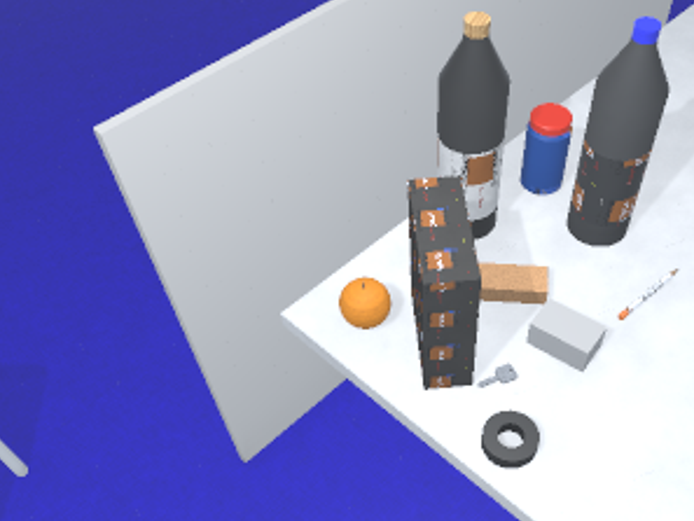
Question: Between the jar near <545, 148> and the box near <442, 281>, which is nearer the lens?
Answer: box

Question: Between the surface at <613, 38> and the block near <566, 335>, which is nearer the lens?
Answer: block near <566, 335>

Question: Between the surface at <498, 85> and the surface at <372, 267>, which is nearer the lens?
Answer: surface at <498, 85>

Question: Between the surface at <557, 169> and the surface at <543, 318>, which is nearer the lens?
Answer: surface at <543, 318>

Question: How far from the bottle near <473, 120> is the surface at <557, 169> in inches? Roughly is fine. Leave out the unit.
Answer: 9

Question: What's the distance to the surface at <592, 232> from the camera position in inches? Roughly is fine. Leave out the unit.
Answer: 40

